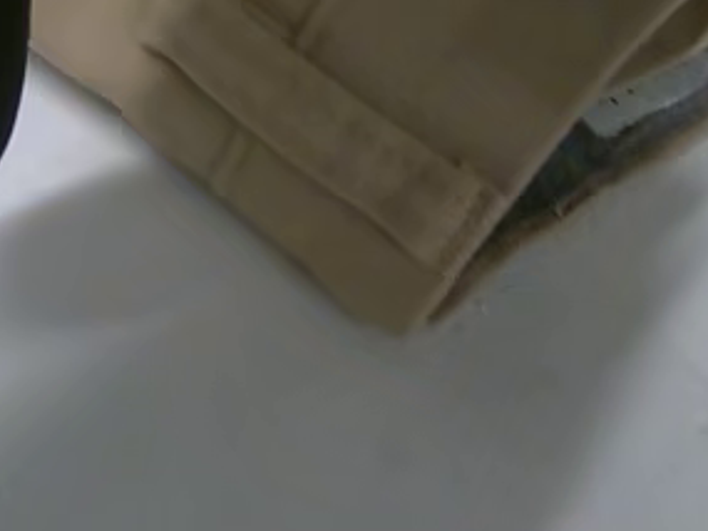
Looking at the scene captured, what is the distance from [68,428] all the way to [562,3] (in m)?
0.087

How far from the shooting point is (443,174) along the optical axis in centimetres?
13.0

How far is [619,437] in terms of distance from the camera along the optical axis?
0.157 metres

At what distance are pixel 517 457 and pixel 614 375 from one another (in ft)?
0.086

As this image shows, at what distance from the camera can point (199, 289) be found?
5.87 inches

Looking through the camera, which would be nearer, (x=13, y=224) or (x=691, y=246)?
(x=13, y=224)

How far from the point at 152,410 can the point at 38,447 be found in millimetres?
15

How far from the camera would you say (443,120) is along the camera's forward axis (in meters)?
0.128

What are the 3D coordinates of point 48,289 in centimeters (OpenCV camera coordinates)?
(-4.2, 0.3, 14.2)

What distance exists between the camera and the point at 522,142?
4.94 inches

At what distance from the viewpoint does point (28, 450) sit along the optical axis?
12.9cm

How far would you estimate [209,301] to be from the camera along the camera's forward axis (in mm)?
149

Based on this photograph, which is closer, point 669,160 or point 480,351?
point 480,351

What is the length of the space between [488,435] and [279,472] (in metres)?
0.033

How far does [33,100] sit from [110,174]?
19mm

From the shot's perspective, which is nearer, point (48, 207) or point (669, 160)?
point (48, 207)

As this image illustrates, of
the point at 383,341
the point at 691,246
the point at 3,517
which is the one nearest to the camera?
the point at 3,517

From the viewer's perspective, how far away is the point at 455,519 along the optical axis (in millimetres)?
141

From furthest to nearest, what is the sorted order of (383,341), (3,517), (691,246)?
(691,246)
(383,341)
(3,517)

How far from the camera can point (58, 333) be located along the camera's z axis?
0.454 feet

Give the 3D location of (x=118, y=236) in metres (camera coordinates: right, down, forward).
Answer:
(-0.035, -0.005, 0.150)

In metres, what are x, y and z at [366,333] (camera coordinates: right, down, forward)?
(0.002, 0.010, 0.154)

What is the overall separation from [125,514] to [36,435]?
0.015 meters
